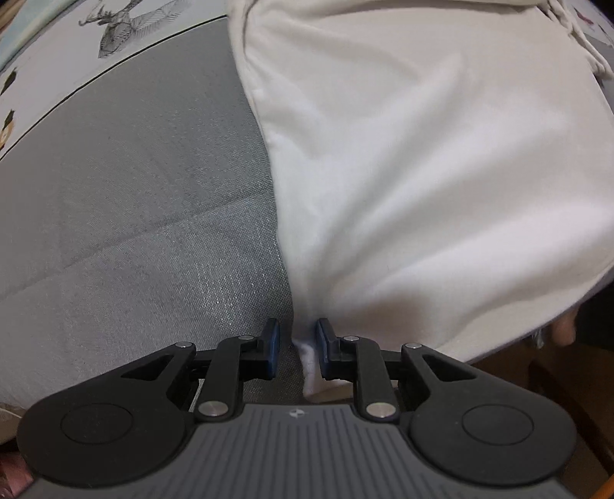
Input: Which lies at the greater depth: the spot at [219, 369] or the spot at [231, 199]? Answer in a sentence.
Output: Of the spot at [219, 369] and the spot at [231, 199], the more distant from the viewpoint is the spot at [231, 199].
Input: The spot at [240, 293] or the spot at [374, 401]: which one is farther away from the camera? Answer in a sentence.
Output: Checking the spot at [240, 293] against the spot at [374, 401], the farther from the camera turns out to be the spot at [240, 293].
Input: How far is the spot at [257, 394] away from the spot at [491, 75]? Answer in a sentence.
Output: The direct distance between the spot at [257, 394] and the spot at [491, 75] works out to 313 millimeters.
